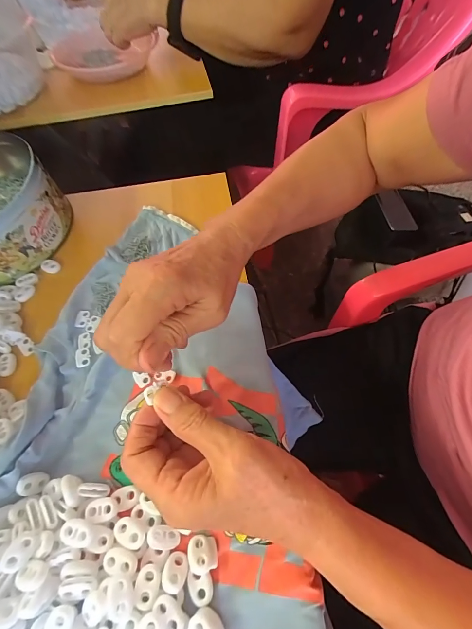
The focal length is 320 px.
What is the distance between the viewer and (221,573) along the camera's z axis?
21.1 cm

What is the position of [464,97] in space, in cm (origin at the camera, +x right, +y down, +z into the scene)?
(15.8, -15.0, 22.2)

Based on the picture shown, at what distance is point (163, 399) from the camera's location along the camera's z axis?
0.205 metres

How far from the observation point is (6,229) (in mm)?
316

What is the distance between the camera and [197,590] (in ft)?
0.673

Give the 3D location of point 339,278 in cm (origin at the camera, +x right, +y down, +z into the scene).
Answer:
(31.2, -10.8, 96.4)

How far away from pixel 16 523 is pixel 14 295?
0.721 ft

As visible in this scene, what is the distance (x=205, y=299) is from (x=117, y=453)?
5.83 inches

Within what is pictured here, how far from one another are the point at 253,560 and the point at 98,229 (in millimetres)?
415

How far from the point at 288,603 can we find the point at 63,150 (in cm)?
88.0

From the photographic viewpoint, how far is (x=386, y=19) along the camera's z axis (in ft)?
1.875

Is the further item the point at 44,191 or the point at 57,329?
the point at 44,191

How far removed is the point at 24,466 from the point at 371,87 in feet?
2.604

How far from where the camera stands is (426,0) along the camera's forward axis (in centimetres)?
66.0

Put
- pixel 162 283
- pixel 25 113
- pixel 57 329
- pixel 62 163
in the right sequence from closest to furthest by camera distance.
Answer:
pixel 162 283 → pixel 57 329 → pixel 25 113 → pixel 62 163

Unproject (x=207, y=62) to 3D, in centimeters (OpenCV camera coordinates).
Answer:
(-5.2, -46.2, 58.7)

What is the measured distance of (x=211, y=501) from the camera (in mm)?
177

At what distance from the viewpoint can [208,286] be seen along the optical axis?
0.705 ft

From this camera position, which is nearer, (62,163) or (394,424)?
(394,424)

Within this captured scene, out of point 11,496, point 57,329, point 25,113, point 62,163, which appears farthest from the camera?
point 62,163

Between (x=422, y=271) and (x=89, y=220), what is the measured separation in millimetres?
431

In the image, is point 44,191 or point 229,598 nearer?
point 229,598

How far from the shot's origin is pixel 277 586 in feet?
0.675
